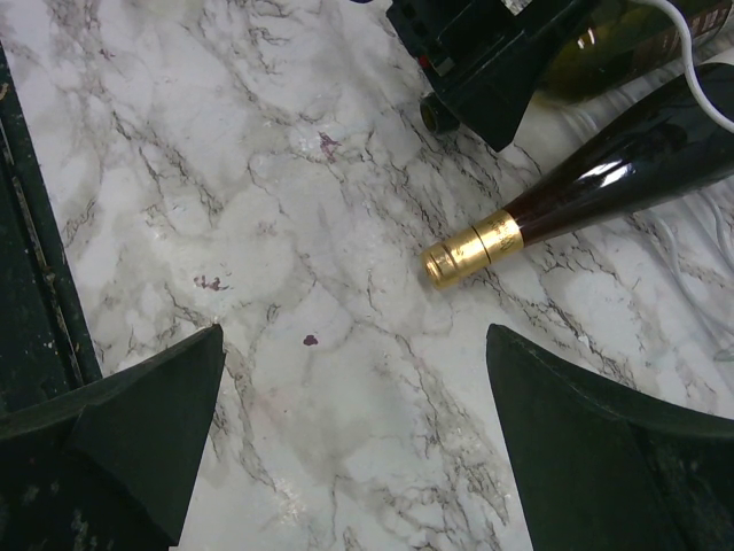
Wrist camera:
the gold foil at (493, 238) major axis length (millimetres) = 64
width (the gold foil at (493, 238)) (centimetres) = 3
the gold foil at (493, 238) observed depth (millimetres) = 283
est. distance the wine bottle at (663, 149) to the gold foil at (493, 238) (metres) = 0.12
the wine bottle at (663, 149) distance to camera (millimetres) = 272
